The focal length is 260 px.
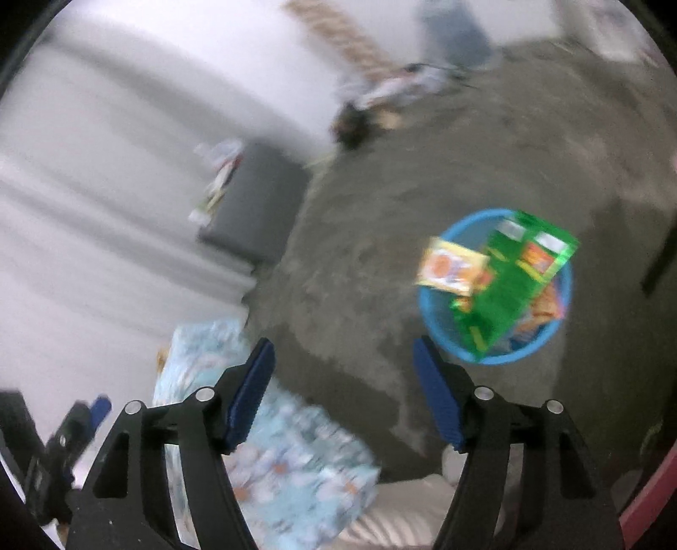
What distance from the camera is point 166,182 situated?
3.313 feet

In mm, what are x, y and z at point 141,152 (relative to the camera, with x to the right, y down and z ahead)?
(-1018, -626, 877)

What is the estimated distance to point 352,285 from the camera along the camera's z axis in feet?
2.73

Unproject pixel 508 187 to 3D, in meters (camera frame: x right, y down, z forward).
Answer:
(0.420, -0.235, 0.548)

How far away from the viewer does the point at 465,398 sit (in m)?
0.08

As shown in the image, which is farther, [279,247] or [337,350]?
[279,247]

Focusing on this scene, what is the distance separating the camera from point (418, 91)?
0.91 m

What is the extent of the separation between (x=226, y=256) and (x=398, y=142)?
3.201 ft

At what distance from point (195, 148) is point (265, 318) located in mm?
982

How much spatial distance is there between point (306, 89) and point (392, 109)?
1.478 ft

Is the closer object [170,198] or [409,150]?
[409,150]

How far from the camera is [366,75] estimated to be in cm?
104.3

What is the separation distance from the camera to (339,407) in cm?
68.4

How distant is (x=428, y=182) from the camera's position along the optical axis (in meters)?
0.75

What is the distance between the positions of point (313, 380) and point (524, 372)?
61.8cm

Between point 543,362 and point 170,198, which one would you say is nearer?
point 543,362

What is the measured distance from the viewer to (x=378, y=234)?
82.8 centimetres
